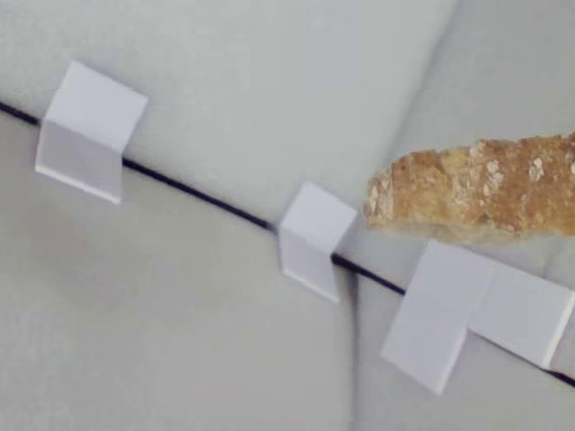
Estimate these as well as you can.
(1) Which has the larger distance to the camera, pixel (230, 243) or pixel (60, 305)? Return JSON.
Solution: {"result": "pixel (230, 243)"}
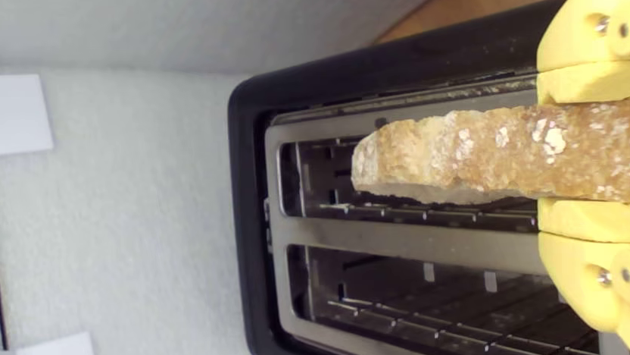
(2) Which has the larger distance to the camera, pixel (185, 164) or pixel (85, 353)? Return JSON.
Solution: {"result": "pixel (185, 164)"}
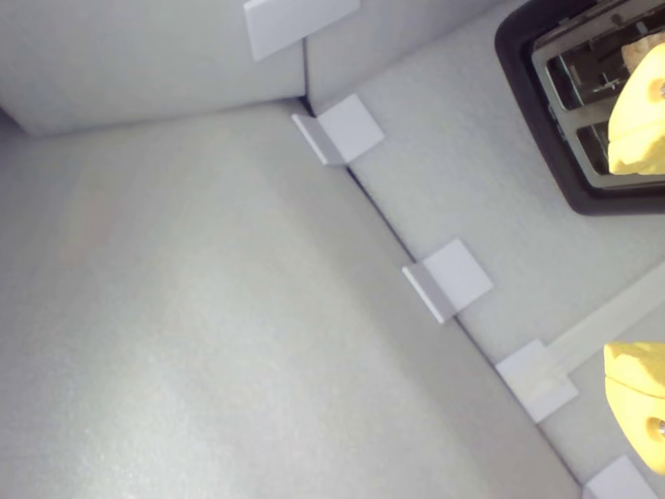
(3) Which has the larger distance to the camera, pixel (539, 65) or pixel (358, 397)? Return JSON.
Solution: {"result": "pixel (539, 65)"}
